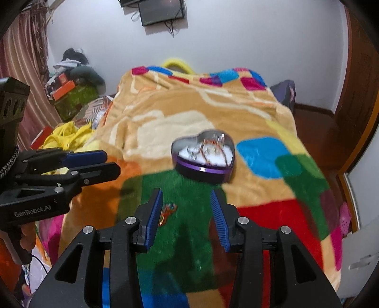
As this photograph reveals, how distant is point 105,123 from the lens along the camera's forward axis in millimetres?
563

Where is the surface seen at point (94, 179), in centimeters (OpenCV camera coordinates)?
(-7.9, 2.0, 11.0)

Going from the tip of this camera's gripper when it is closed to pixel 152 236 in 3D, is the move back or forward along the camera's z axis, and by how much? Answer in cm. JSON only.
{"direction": "back", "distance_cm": 5.6}

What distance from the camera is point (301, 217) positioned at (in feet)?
0.437

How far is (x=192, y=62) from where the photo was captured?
1.211 m

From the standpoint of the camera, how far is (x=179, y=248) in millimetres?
141

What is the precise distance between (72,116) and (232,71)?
1.692 metres

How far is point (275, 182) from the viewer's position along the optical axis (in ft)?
0.602

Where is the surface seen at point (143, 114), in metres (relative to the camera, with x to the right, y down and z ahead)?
(-0.109, -0.115, 0.374)

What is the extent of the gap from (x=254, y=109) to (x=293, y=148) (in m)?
0.198

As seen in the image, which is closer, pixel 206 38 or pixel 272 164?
pixel 272 164

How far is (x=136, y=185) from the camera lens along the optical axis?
0.217 meters

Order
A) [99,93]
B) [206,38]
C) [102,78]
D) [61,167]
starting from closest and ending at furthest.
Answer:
[61,167] → [206,38] → [102,78] → [99,93]

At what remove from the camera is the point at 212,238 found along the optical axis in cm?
14.7

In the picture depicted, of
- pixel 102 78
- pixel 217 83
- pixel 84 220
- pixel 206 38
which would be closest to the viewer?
pixel 84 220

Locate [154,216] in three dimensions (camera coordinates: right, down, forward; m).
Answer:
(-0.019, 0.037, 0.085)

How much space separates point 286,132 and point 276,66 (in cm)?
133.2

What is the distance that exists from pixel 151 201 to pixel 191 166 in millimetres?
104

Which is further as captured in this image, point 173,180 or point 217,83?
point 217,83

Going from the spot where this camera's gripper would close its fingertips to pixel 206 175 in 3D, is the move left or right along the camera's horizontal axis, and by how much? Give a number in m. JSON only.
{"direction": "right", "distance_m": 0.028}

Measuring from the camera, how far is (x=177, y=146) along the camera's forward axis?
231 mm

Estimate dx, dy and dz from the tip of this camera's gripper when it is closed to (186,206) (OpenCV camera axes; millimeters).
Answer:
(1, 28, 54)

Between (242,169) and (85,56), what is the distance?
6.649 feet

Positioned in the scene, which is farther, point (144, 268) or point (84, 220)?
point (84, 220)

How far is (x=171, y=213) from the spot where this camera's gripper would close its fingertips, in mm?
63

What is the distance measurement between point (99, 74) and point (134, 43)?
0.610 metres

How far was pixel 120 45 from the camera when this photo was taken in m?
1.101
